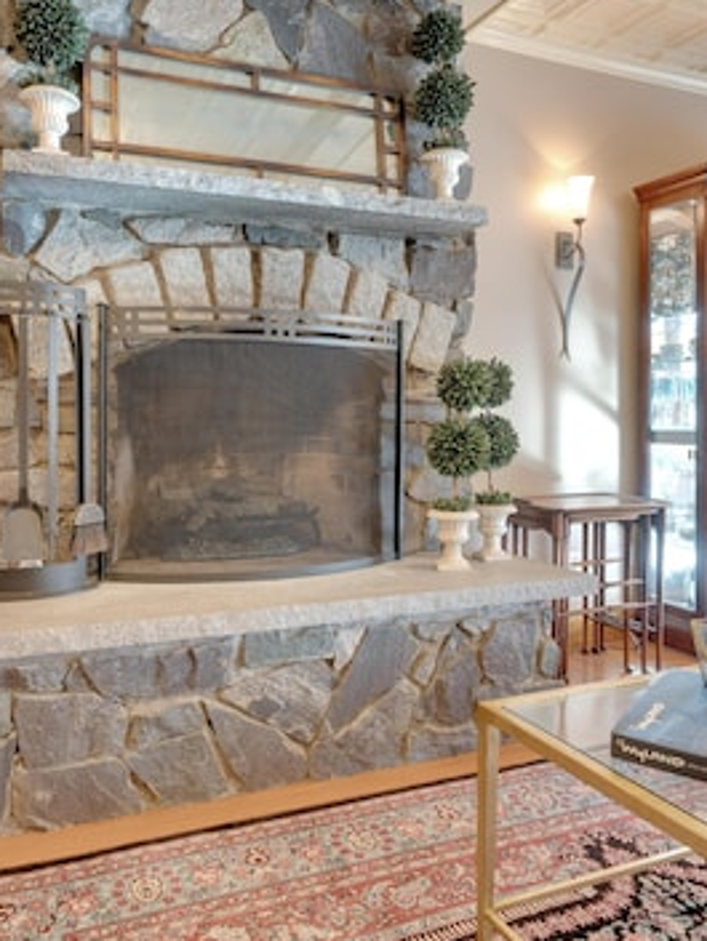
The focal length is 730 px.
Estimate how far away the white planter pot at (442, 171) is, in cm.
250.6
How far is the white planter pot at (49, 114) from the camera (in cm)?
204.3
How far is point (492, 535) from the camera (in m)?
2.436
